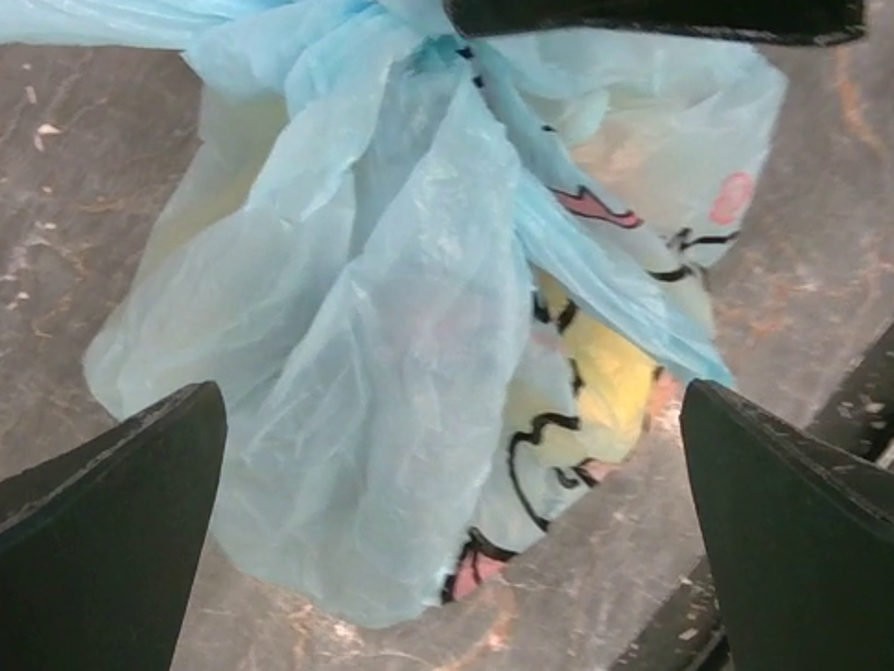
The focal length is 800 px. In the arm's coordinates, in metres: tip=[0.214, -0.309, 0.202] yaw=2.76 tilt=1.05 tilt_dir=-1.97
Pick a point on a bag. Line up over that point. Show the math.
Bag: pixel (447, 225)
Spot straight below the gripper: (446, 412)
Offset right in the image ≈ 0.000 m
Offset up in the image ≈ 0.043 m
Image right, in the arm's axes = (cos(yaw), sin(yaw)) = (cos(2.76), sin(2.76)) = (-0.928, 0.372)
Image up, in the arm's axes = (-sin(yaw), cos(yaw)) = (-0.372, -0.928)
Move = offset right × image right + offset up × image up = 0.000 × (-0.928, 0.372) + 0.043 × (-0.372, -0.928) = (-0.016, -0.040) m
Target = tip + move = (0.214, -0.309) + (-0.016, -0.040) = (0.198, -0.349) m
Distance to move = √((-0.016)² + (-0.040)²) = 0.043 m
Lined up before the move (within 0.02 m)? 0.043 ≥ 0.02, so no
